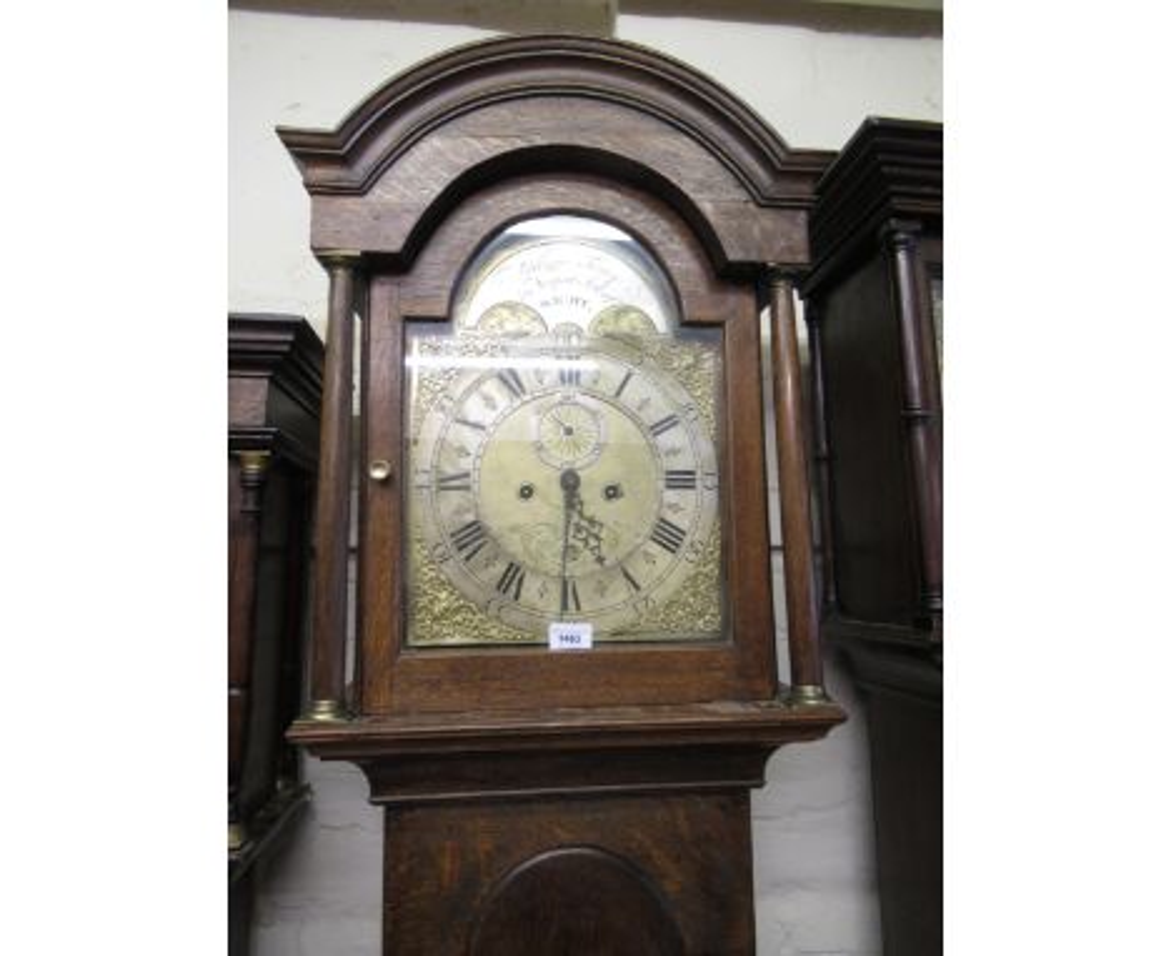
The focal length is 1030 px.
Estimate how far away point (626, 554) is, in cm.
97.9
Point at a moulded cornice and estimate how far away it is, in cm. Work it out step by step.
Position in the image: (544, 81)
Edges: (278, 131), (829, 156)
Size in pixels = √((829 - 278)² + (156 - 131)²) = 552 px
True size ≈ 52.6 cm
Depth = focal length · true size / size in pixels = 1030 · 52.6 / 552 = 98.1 cm
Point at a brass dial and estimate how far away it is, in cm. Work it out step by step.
Position in the image: (564, 464)
Edges: (564, 244), (564, 619)
Size in pixels = 619 - 244 = 375 px
True size ≈ 35.6 cm
Depth = focal length · true size / size in pixels = 1030 · 35.6 / 375 = 97.8 cm
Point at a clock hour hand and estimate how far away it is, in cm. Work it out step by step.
Position in the image: (589, 531)
Edges: (576, 496), (601, 564)
Size in pixels = √((601 - 576)² + (564 - 496)²) = 72 px
True size ≈ 6.8 cm
Depth = focal length · true size / size in pixels = 1030 · 6.8 / 72 = 97.3 cm
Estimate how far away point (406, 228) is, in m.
0.958
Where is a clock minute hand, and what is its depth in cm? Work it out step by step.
Position in the image: (566, 521)
Edges: (561, 611), (571, 469)
Size in pixels = √((571 - 561)² + (611 - 469)²) = 142 px
True size ≈ 13.5 cm
Depth = focal length · true size / size in pixels = 1030 · 13.5 / 142 = 97.9 cm
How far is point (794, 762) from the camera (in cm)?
134.6
